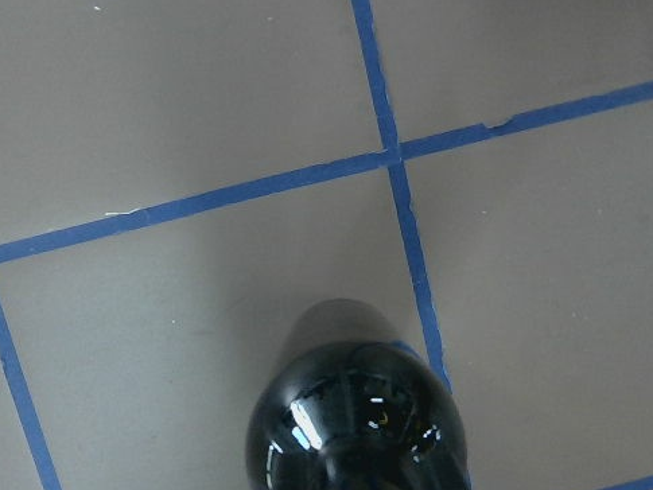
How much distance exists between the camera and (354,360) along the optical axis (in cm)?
19.6

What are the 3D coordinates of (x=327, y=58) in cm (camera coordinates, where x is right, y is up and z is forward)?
(0.1, 10.3, 34.7)

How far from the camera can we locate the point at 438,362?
37.2cm

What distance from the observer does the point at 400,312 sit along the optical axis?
36.8 cm

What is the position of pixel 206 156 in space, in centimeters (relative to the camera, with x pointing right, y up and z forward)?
(-6.7, 4.9, 34.9)

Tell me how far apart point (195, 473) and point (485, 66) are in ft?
0.96

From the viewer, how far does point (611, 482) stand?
15.37 inches

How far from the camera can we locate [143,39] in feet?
1.11

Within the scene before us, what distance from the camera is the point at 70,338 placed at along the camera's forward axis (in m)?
0.36

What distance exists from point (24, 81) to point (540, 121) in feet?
0.94

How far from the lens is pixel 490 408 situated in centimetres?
37.9

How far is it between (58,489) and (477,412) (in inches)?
10.10

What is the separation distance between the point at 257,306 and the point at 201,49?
14.7 centimetres

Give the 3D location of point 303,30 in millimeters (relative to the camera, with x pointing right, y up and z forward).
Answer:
(-13, 118, 345)

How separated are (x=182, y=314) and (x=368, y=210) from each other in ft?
0.40

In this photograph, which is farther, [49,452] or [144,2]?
[49,452]

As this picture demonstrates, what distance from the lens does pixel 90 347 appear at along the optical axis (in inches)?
14.07

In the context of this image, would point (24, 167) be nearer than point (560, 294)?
Yes

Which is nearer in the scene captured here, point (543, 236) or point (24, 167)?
point (24, 167)

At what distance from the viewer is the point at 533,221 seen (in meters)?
0.37

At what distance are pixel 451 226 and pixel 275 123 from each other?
0.385 feet
